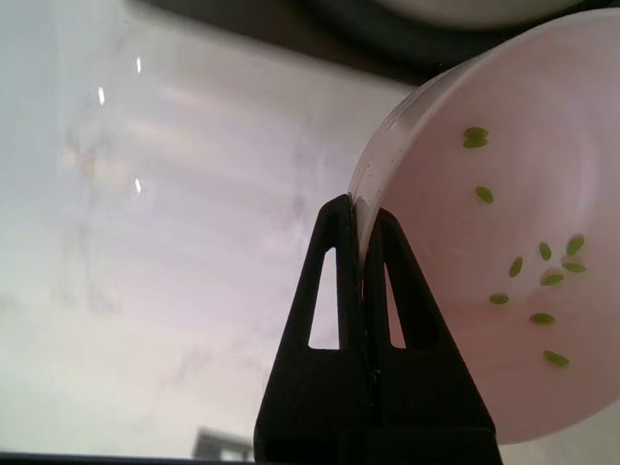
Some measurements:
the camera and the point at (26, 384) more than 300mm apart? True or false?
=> true
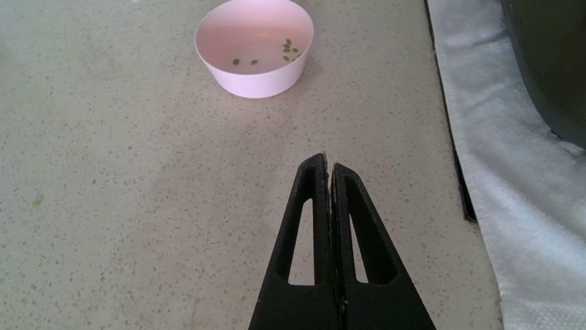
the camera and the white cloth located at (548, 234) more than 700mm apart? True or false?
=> false
